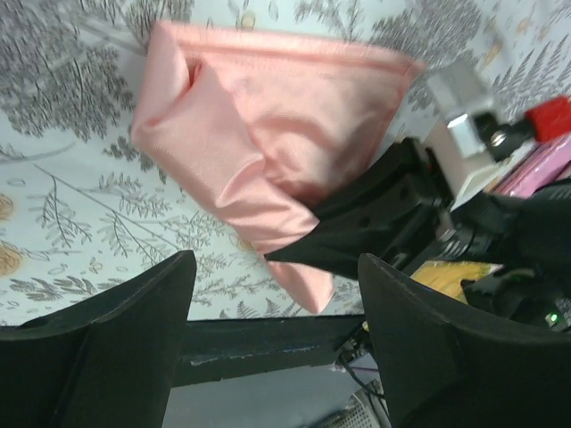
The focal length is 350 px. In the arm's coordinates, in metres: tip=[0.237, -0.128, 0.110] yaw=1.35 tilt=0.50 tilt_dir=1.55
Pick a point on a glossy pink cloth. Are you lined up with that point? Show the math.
Glossy pink cloth: at (262, 120)
Going straight down, the gripper lands at: (229, 189)
Error right in the picture ≈ 0.039 m
Error up in the picture ≈ 0.010 m
Picture right, in the arm's axes = (cos(yaw), sin(yaw)) = (cos(1.35), sin(1.35)) = (0.219, 0.976)
Picture up, in the arm's axes = (-sin(yaw), cos(yaw)) = (-0.976, 0.219)
Move = error right · picture right + error up · picture up = 0.039 · (0.219, 0.976) + 0.010 · (-0.976, 0.219) = (-0.001, 0.040) m
New position = tip + move = (0.237, -0.128) + (-0.001, 0.040) = (0.236, -0.088) m
Distance to move = √((-0.001)² + 0.040²) = 0.040 m
Lined up (within 0.02 m)? 0.040 ≥ 0.02, so no
